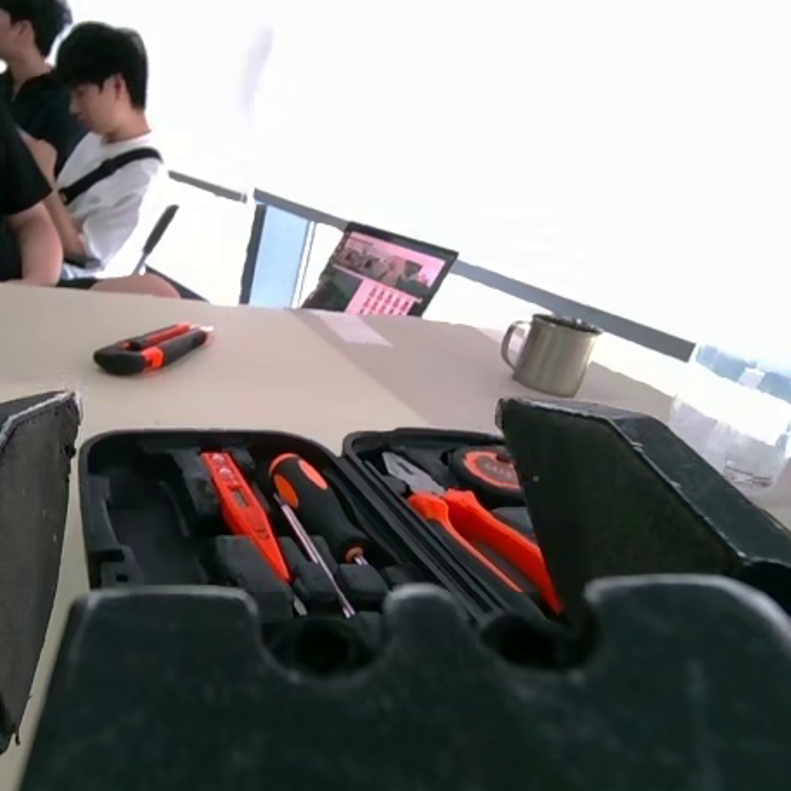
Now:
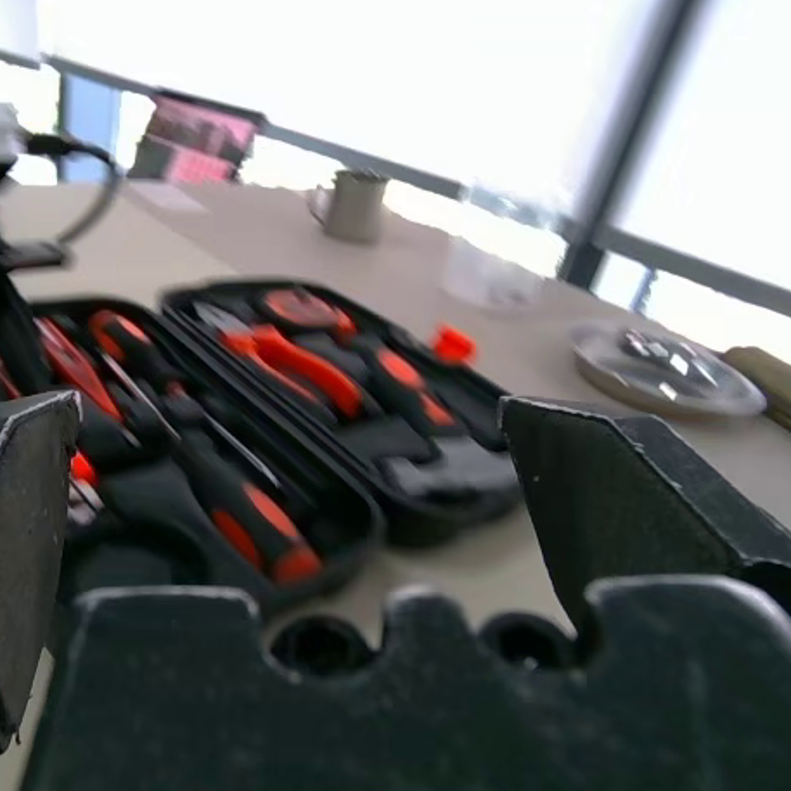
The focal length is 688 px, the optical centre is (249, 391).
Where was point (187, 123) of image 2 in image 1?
[376, 256]
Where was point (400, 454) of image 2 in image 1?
hidden
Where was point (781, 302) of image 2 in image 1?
out of view
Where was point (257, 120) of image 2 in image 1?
[448, 257]
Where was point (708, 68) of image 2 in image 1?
out of view
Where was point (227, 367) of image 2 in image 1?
[415, 534]
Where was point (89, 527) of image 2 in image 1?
hidden
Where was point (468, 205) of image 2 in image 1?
[696, 366]
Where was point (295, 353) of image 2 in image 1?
[495, 528]
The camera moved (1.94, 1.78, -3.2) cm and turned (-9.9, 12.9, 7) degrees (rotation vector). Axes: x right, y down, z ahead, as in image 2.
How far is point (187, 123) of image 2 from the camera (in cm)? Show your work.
Match in image 1: (376, 256)
Lens distortion: small
Corrected for the turn = (376, 256) rotated by (9.9, -12.9, -7) degrees = (197, 124)
Shift in x = 197 − 187 = 10 px
Pixels from centre = 197 − 249 = -52 px
Depth = (focal length × move right − pixels from centre × move ahead) ÷ shift = (688 × 1.94 − (-52) × (-3.2)) ÷ 10 = (1334.72 − 166.4) ÷ 10 = 1168.32 ÷ 10 = 116.8 cm
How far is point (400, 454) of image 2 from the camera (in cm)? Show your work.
Match in image 1: hidden, so can't triangulate
Estimated depth ≈ 33.2 cm
